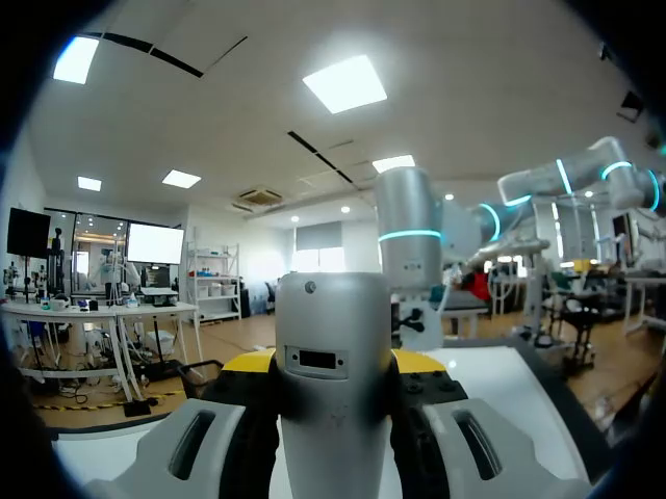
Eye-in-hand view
Q1. Estimate how far from the lens pixel 219,149 is. Give it in feet. Number only.
A1. 7.7

Q2. Of pixel 179,398 and pixel 476,385, which has the smaller depth?
A2. pixel 476,385

Q3. What depth would a depth sensor at the camera report for pixel 470,155 (feet)? Number only.
A3. 8.4

Q4. Would you say pixel 154,259 or pixel 174,390 is farther from the camera?
A4. pixel 154,259

Q5. Checking: how far is pixel 391,88 from my camera right now (feet)? Number only.
A5. 5.2

Q6. For the log: distance between pixel 179,398 and pixel 391,88 (feet)? Number only.
A6. 10.8

